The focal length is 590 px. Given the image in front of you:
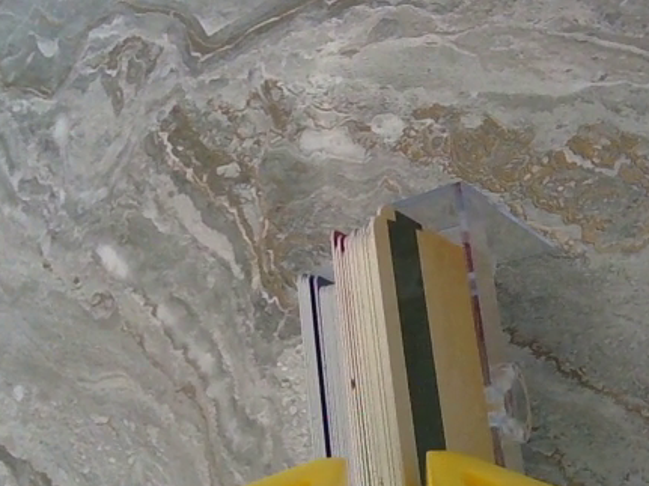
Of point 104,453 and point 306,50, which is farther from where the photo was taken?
point 104,453

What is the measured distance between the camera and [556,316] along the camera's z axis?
0.21 m

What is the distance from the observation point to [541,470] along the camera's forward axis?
7.93 inches

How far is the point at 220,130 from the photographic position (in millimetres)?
321

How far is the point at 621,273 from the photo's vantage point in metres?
0.20

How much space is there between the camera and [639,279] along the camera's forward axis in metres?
0.19

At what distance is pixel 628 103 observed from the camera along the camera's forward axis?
8.05 inches

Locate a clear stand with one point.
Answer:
[476,221]

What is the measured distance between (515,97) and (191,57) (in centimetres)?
19.4

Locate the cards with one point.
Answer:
[408,334]

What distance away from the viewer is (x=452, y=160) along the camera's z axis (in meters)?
0.24

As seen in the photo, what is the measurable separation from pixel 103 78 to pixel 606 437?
0.35 meters

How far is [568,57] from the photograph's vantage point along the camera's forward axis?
8.66 inches

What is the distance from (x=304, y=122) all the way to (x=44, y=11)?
0.27 metres

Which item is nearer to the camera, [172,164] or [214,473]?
[214,473]

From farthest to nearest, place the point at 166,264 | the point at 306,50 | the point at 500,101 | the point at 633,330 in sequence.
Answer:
the point at 166,264 > the point at 306,50 > the point at 500,101 > the point at 633,330

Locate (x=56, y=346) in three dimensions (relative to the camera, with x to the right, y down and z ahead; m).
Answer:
(-0.162, 0.064, 0.372)

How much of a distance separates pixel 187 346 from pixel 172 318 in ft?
0.06

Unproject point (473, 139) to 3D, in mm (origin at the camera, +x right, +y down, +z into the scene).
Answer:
(61, -42, 237)
